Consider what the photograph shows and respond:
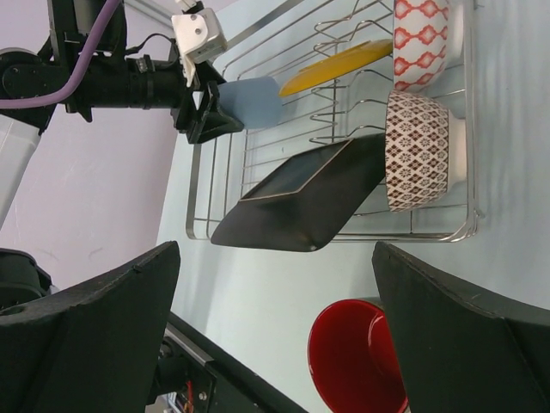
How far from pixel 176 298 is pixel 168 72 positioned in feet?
1.57

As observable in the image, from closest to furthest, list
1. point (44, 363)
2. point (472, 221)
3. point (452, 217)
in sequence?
point (44, 363), point (472, 221), point (452, 217)

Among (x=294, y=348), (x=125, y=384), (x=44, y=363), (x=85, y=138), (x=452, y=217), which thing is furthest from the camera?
(x=85, y=138)

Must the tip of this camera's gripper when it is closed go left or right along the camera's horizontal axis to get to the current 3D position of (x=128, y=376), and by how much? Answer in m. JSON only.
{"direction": "left", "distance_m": 0.042}

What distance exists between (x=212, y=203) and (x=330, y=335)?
421mm

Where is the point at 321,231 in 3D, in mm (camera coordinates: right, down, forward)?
(36, 22, 251)

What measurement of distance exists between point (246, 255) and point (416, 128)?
38.2 centimetres

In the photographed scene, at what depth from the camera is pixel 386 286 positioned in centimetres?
13.4

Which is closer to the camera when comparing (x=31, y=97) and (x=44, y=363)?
(x=44, y=363)

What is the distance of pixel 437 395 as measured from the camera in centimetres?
9.0

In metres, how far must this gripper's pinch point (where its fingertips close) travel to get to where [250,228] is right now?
0.16

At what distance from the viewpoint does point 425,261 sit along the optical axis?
0.36 metres

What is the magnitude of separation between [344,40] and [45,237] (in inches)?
27.96

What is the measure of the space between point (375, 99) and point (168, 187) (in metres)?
0.57

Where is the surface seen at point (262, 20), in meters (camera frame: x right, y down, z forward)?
(-0.014, -0.250, 0.472)

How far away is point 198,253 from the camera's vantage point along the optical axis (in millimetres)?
683

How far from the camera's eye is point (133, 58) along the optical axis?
38.8cm

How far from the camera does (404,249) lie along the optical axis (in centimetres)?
37.8

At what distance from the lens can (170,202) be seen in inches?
31.85

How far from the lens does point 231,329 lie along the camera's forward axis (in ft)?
1.86

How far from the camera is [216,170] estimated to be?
2.258 feet

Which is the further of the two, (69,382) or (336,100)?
(336,100)

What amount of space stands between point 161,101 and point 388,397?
1.281ft

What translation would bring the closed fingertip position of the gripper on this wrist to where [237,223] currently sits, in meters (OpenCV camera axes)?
(-0.033, 0.004, 0.186)

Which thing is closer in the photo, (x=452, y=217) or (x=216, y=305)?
(x=452, y=217)

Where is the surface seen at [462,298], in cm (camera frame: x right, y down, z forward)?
(4.7, 2.4, 8.3)

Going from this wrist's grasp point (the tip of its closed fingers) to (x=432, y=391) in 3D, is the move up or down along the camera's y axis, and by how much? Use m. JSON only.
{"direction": "down", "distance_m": 0.037}
